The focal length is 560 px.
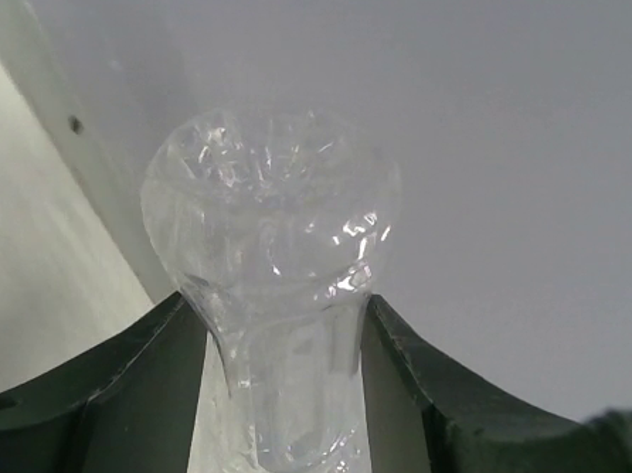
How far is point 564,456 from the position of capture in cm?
3.9

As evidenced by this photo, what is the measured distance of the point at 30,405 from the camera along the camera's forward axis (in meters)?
0.071

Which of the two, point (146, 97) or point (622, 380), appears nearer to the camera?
point (146, 97)

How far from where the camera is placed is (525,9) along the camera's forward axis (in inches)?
5.33

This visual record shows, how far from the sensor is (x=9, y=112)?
0.134m

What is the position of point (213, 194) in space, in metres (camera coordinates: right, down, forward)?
(-0.026, -0.011, 0.143)

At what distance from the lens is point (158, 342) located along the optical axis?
10.2cm

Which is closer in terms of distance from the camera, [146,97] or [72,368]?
[72,368]

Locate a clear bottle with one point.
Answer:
(275, 217)

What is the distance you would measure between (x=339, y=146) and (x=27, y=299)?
94mm

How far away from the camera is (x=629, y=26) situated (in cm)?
13.4

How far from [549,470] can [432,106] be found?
0.134 meters

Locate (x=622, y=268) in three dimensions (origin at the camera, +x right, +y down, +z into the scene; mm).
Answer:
(111, 12, 203)

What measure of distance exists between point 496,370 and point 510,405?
22.1 centimetres

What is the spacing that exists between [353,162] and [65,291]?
9.3 cm

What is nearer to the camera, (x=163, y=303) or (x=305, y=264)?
(x=163, y=303)

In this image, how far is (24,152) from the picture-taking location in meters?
0.140

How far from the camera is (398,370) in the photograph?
0.091m
